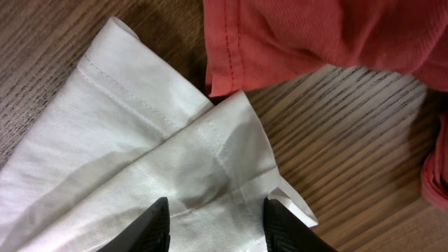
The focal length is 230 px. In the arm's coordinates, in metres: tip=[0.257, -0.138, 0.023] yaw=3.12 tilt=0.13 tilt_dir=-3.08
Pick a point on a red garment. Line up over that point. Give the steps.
Red garment: pixel (315, 35)
Spot straight below the gripper: (216, 178)
Gap right in the image ≈ 0.031 m
Gap up in the image ≈ 0.068 m
Image right, in the arm's axes = (cos(yaw), sin(yaw)) = (cos(3.12), sin(3.12)) = (-1.000, 0.022)
Image up, in the arm's axes = (-sin(yaw), cos(yaw)) = (-0.022, -1.000)
Move = gap right × image right + gap up × image up = 0.031 × (-1.000, 0.022) + 0.068 × (-0.022, -1.000) = (-0.032, -0.067) m
New position = tip + move = (0.257, -0.138) + (-0.032, -0.067) = (0.225, -0.205) m
Distance to move = √((-0.032)² + (-0.067)²) = 0.074 m
Lined up to begin with (within 0.02 m)? 0.074 ≥ 0.02, so no
